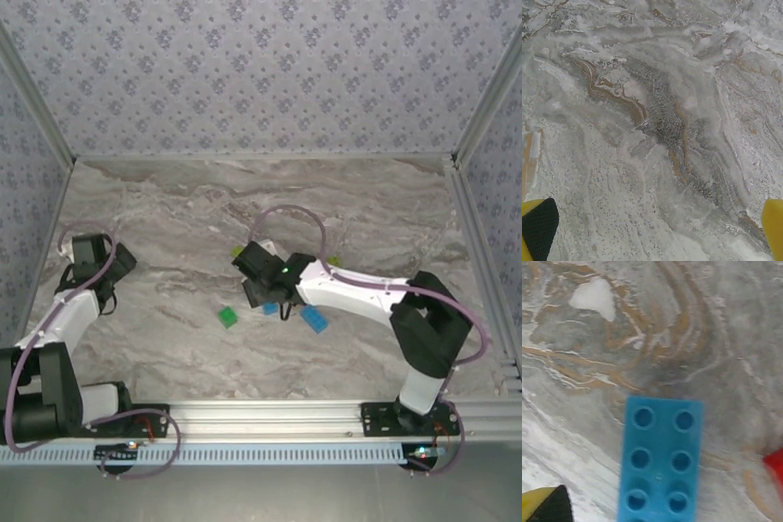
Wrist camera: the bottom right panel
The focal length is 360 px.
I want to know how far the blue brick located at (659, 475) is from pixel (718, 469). The distance is about 3 centimetres.
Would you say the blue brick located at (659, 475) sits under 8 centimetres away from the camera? No.
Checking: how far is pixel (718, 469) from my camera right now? Depth: 17 centimetres.
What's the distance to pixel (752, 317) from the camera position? Around 16 centimetres.
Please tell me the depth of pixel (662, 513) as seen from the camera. Depth: 15 centimetres.
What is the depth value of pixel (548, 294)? Roughly 16 centimetres from the viewpoint.
